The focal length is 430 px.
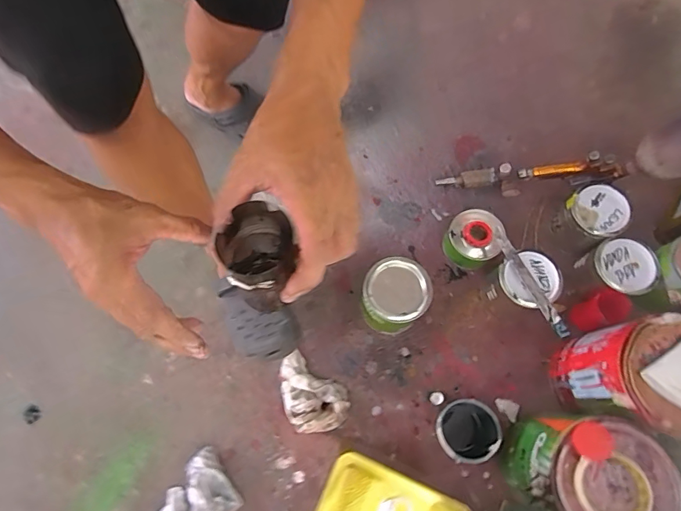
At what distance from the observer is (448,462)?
77.2 centimetres

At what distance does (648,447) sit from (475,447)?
280mm

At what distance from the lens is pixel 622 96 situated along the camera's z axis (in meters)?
1.049

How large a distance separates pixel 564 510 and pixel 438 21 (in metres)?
1.105

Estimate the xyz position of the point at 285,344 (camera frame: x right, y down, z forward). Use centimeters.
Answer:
(-8.6, 13.8, 66.6)

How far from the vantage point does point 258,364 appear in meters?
0.799

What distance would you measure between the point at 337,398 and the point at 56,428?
0.515 m

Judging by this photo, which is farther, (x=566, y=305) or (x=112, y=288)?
(x=566, y=305)

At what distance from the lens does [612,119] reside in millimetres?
1009

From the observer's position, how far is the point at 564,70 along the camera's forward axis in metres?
1.039

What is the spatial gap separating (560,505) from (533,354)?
0.934 feet

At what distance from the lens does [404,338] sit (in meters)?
0.828

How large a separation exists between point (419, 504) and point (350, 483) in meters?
0.083

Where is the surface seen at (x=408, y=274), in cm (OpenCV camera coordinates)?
(11.3, 3.3, 72.8)

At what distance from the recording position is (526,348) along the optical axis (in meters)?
0.821

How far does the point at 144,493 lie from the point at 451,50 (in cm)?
117.1

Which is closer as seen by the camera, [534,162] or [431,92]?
[534,162]

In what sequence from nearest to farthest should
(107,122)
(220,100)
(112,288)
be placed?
(112,288)
(107,122)
(220,100)

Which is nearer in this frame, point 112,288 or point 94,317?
point 112,288

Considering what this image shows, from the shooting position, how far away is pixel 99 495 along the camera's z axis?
737 mm

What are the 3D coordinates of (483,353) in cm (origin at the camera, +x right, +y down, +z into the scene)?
(26.8, 18.5, 82.7)

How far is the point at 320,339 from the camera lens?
82.2 cm

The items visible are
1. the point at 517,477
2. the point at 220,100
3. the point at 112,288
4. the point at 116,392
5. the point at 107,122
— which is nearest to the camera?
the point at 112,288
